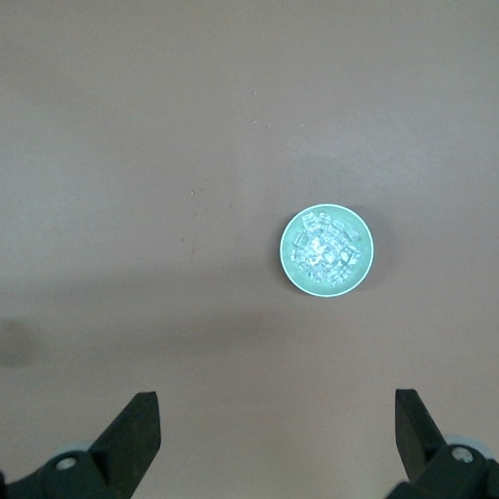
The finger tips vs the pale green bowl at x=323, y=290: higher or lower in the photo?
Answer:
lower
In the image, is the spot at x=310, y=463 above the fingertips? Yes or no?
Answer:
no
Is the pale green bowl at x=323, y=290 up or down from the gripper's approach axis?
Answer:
down
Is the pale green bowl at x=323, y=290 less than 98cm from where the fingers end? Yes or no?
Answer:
yes
